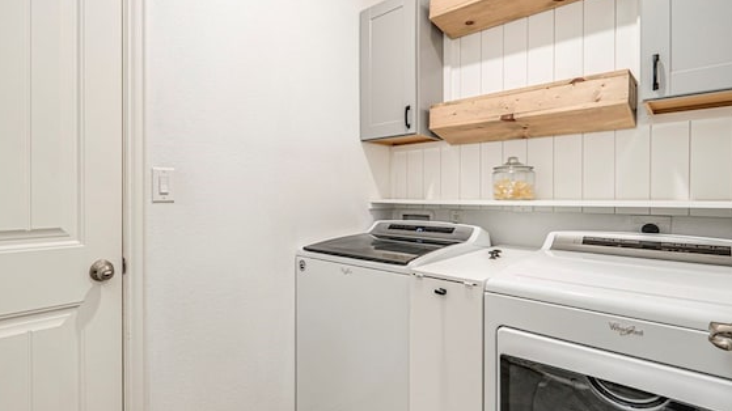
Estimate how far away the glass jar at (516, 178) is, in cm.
188.8
